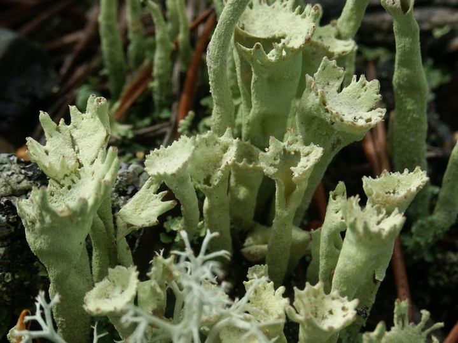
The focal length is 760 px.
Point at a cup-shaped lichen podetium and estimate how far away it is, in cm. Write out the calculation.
Pixel: (334, 115)
Opposite edges: (298, 218), (345, 72)
Apparent size = sqrt((345 - 298)^2 + (218 - 72)^2) = 153 px
Real size ≈ 1.6 cm
Distance from the camera = focal length * real size / apparent size = 760 * 1.6 / 153 = 7.9 cm
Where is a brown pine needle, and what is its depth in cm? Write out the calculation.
Pixel: (378, 166)
Opposite edges: (370, 63), (410, 320)
Apparent size = sqrt((410 - 370)^2 + (320 - 63)^2) = 260 px
Real size ≈ 3.6 cm
Distance from the camera = focal length * real size / apparent size = 760 * 3.6 / 260 = 10.5 cm
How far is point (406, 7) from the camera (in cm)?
8.3
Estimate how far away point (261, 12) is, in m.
0.086
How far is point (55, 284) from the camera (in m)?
0.075
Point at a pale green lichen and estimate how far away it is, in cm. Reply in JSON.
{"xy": [402, 328], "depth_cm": 7.3}
